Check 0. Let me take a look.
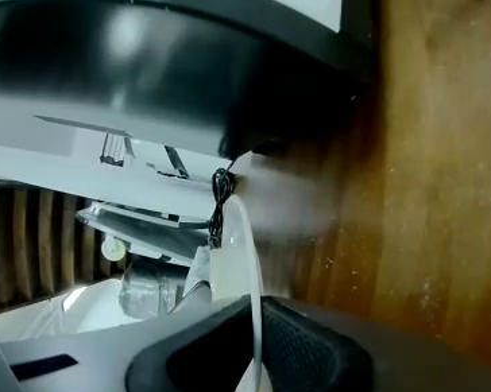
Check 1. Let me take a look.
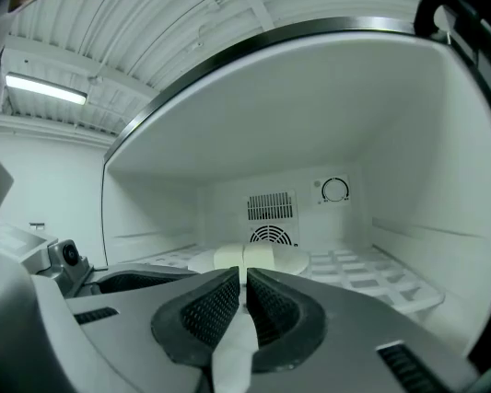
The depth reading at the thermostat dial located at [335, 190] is 219mm.
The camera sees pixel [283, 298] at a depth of 62mm.
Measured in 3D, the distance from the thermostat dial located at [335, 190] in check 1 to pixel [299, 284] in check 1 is 201mm.
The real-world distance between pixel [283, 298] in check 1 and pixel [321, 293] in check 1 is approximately 21mm.
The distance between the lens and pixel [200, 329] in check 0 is 69mm.
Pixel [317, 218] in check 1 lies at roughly 231mm from the camera.
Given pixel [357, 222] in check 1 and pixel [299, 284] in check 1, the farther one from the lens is pixel [357, 222] in check 1.
